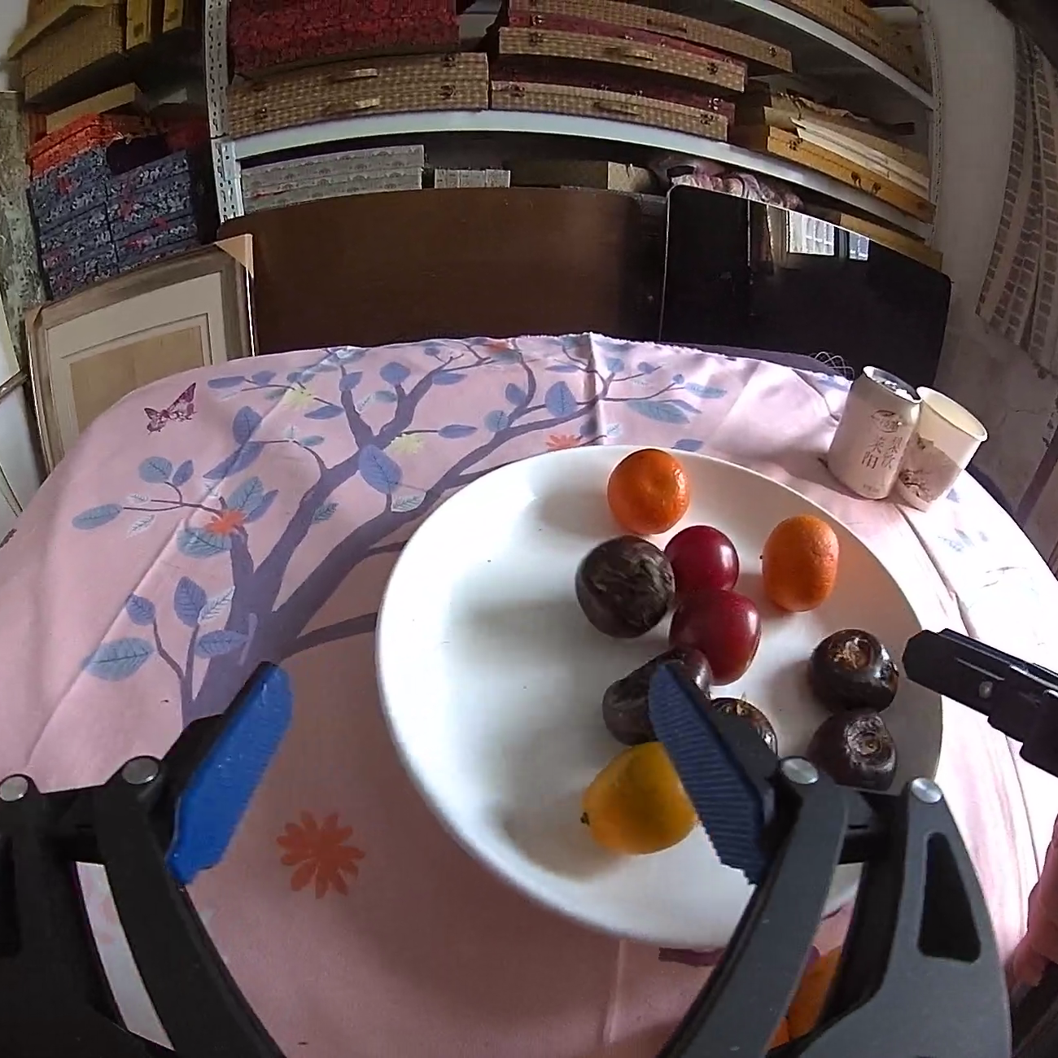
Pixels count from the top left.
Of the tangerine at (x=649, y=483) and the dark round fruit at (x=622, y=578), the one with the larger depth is the tangerine.
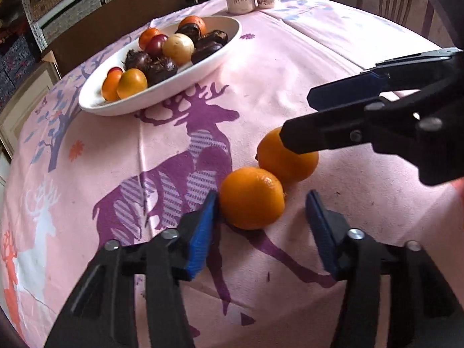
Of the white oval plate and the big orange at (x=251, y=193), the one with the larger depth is the white oval plate.
